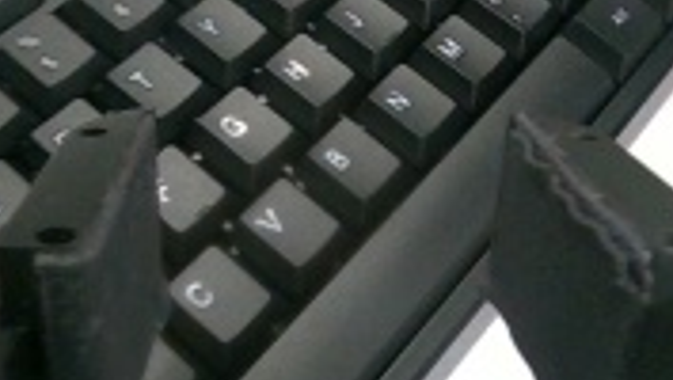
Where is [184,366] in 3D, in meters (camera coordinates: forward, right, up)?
(0.130, -0.025, -0.029)

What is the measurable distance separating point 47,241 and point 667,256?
0.059 m

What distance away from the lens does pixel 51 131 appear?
0.146 metres

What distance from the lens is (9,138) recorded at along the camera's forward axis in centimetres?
14.7

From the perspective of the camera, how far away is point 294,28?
0.568 ft

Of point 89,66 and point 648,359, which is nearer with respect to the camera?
point 648,359

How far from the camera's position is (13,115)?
0.146 m

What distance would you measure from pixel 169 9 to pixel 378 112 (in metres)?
0.047

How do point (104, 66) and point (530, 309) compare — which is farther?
point (104, 66)

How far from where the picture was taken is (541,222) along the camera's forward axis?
9.9 cm

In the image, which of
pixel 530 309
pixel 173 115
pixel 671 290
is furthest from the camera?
pixel 173 115

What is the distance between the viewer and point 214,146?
0.153 meters

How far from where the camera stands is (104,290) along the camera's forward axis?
0.261 ft

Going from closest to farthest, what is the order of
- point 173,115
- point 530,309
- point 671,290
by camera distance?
point 671,290 < point 530,309 < point 173,115

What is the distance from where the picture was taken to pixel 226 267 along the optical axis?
14.0cm

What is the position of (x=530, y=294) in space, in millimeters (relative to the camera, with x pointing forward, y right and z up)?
(102, 23, -13)

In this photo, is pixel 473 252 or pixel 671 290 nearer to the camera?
pixel 671 290

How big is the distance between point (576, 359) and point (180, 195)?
0.256ft

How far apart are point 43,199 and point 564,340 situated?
59 millimetres

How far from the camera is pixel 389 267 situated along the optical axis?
0.149 m

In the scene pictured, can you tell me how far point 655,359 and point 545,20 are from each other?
116mm

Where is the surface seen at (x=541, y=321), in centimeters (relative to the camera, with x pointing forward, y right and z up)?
(9.9, 2.4, -1.6)

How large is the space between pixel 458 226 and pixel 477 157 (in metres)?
0.016
